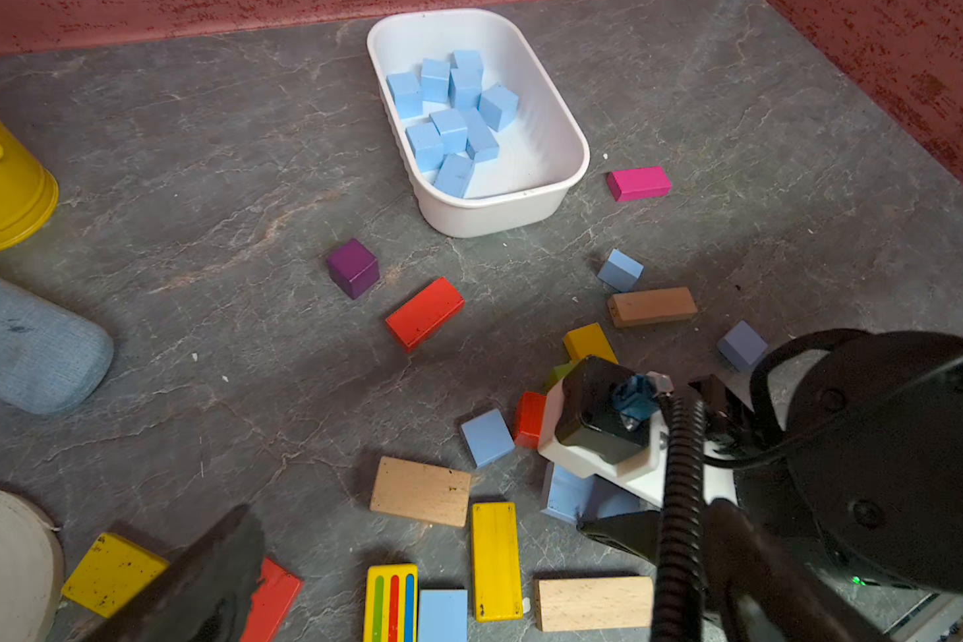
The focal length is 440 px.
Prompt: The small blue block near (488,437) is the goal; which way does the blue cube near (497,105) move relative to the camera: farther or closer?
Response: closer

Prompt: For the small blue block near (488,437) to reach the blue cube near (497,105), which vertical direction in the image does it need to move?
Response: up

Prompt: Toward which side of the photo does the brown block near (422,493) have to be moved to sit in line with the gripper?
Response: right

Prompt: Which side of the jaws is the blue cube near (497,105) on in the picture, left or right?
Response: right

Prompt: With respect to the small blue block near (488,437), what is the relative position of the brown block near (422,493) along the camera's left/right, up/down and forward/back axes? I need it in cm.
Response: left: 4.2 cm, down: 2.0 cm, back: 3.6 cm

